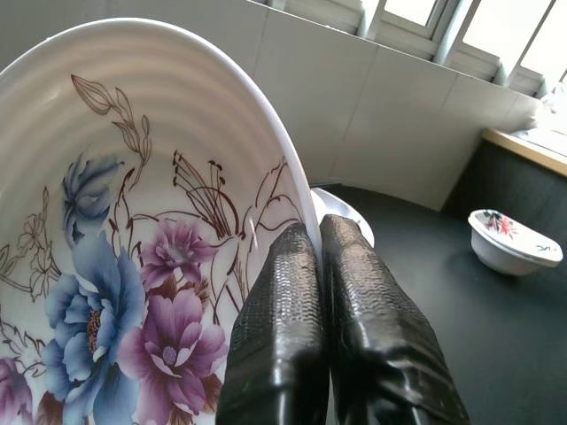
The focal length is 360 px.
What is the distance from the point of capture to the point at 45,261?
0.156 metres

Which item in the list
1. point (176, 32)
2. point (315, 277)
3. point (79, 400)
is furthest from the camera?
point (79, 400)

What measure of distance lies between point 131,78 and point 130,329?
95mm

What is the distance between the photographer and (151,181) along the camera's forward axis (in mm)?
143

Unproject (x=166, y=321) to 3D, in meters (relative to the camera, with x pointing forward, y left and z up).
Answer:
(0.128, 0.042, -0.041)

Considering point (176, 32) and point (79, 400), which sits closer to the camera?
point (176, 32)

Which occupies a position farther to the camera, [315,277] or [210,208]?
[210,208]

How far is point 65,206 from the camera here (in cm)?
15.7

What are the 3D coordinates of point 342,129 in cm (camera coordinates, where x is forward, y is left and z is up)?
(66.4, -10.9, 14.5)

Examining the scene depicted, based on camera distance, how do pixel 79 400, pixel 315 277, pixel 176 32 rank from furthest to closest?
pixel 79 400 > pixel 176 32 > pixel 315 277

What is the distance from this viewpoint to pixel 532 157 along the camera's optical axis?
727 mm

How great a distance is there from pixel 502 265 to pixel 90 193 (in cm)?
58.2

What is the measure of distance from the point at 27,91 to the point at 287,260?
5.66 inches

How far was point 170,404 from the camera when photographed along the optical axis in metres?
0.120

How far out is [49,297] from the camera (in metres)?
0.151

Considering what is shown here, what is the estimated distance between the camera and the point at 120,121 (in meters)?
0.146

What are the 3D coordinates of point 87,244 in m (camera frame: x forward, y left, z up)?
(0.149, 0.082, -0.015)

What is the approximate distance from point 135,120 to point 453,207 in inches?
34.51

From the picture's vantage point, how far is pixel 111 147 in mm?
151

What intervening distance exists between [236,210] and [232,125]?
0.029 metres

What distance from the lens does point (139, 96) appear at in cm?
13.9

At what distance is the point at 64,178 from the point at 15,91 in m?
0.039
